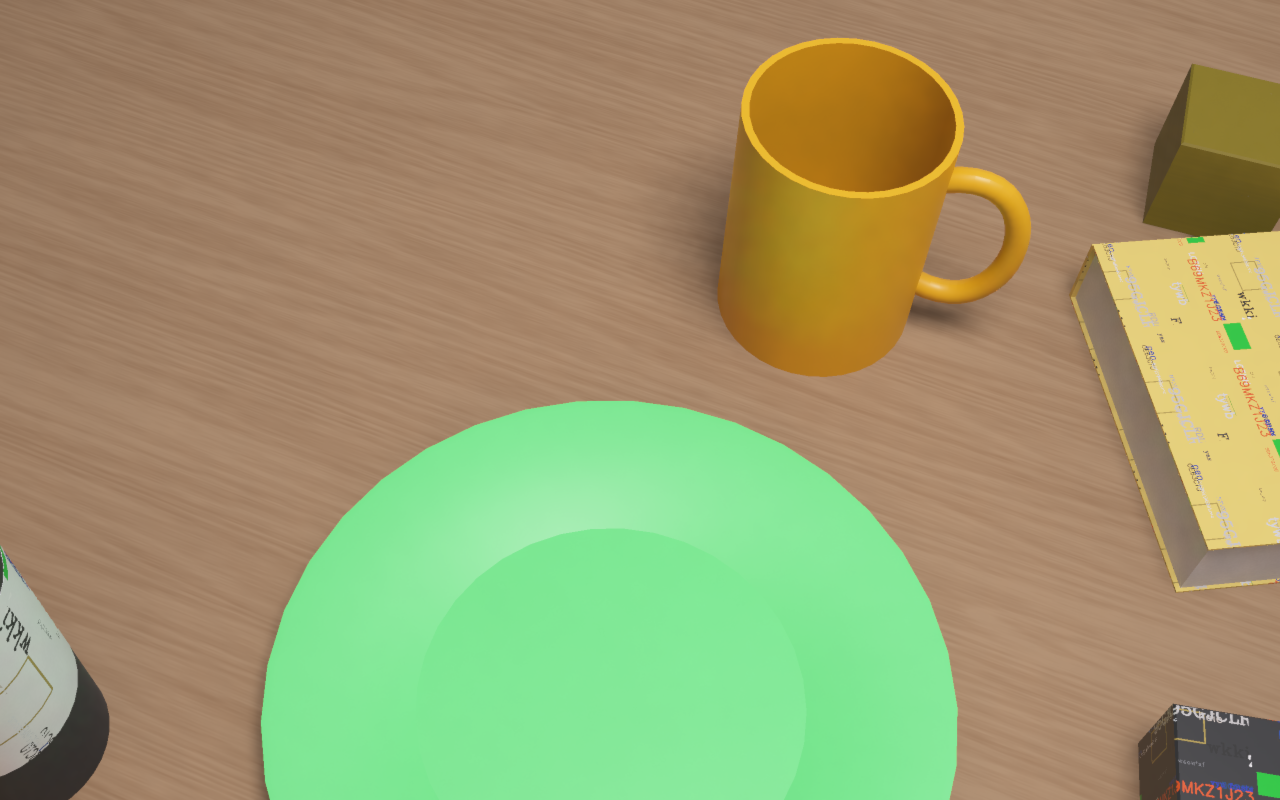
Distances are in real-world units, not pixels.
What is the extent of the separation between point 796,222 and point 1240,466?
193 millimetres

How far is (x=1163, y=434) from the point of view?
1.845ft

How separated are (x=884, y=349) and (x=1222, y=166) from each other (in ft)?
0.550

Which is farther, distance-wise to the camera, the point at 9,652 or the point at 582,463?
the point at 582,463

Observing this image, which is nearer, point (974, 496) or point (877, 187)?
point (974, 496)

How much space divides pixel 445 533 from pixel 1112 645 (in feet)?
0.836

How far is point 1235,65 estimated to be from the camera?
725mm

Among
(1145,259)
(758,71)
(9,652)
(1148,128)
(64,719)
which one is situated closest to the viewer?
(9,652)

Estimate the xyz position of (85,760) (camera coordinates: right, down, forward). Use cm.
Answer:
(-18.9, 12.3, 49.5)

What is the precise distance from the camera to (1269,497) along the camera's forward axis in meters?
0.542

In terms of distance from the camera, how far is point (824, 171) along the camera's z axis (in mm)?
622

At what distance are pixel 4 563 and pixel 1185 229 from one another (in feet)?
1.668

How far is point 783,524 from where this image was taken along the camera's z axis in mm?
556

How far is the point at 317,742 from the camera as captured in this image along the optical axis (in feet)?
1.639

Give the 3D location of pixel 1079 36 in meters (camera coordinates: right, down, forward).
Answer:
(0.222, -0.184, 0.733)

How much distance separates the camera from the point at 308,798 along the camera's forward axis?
48.7 cm

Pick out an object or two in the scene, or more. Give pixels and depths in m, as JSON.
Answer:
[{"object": "block", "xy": [1217, 157], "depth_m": 0.620}]

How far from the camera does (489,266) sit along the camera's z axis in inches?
25.05
